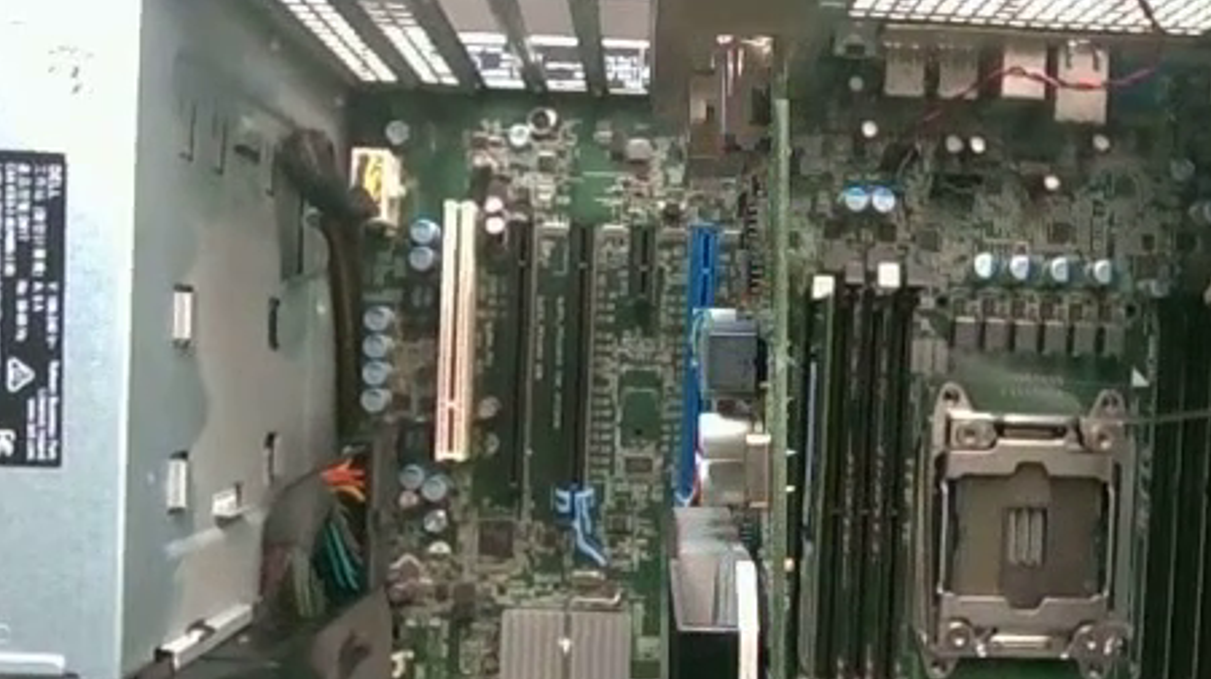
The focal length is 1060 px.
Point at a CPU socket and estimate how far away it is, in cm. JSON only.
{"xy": [1021, 492], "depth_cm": 36.3}
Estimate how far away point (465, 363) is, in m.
0.349
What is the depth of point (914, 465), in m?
0.364
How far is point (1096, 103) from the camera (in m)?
0.334
